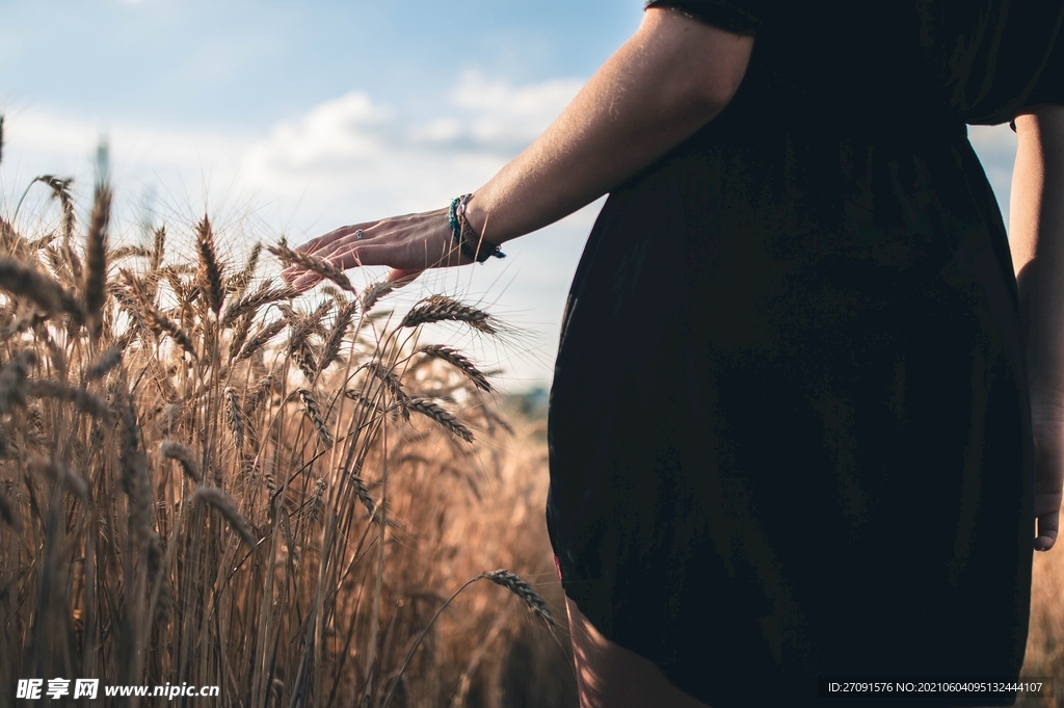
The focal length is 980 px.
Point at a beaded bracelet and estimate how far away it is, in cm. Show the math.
Location: (469, 232)
Edges: (451, 201), (485, 260)
Size in the image = √((485 − 451)² + (260 − 201)²) = 68 px
Real size ≈ 6.1 cm
Depth = focal length × real size ÷ size in the image = 980 × 6.1 ÷ 68 = 87.9 cm
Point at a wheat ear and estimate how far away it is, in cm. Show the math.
Location: (209, 267)
Edges: (204, 215), (216, 314)
Size in the image = √((216 − 204)² + (314 − 215)²) = 100 px
Real size ≈ 9.5 cm
Depth = focal length × real size ÷ size in the image = 980 × 9.5 ÷ 100 = 93.1 cm
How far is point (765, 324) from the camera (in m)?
0.78
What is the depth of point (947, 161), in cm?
83.5
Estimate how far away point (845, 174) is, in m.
0.79
